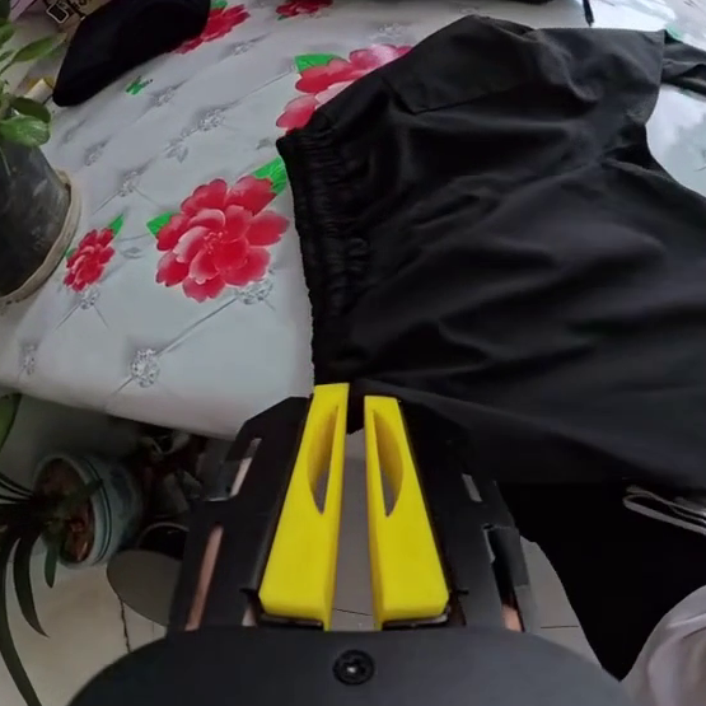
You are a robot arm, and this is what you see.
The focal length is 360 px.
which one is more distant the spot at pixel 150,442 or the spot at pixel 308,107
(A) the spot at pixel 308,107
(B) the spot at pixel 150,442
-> B
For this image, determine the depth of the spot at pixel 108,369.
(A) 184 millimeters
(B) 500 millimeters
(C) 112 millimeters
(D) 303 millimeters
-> D
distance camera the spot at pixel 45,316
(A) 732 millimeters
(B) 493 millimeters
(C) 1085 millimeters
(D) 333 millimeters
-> D
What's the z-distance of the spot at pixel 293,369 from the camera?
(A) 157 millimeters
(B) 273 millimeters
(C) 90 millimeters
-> B
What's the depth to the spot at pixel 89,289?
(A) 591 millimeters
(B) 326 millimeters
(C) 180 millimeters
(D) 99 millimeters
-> B
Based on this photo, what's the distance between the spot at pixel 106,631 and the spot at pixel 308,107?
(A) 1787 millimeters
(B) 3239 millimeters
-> A
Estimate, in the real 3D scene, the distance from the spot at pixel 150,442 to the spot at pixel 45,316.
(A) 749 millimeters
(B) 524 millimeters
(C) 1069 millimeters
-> A
